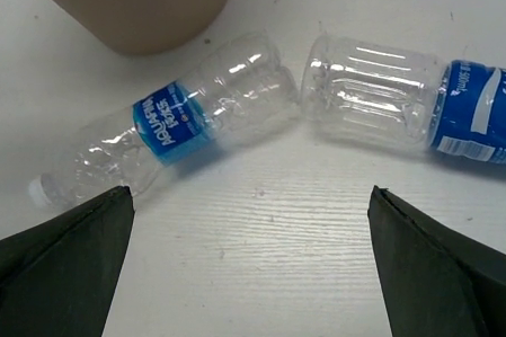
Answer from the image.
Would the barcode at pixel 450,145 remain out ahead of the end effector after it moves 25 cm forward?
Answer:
No
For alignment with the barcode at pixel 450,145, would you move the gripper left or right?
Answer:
right
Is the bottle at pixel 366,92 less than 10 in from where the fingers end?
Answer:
Yes
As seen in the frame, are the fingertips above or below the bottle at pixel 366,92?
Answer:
Below
